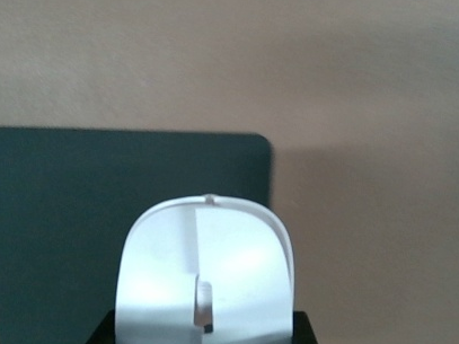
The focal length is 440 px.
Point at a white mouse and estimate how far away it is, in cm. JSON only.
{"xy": [204, 314], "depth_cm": 13.9}
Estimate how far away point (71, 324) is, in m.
0.261
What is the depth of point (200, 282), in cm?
13.7
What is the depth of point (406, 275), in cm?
24.9
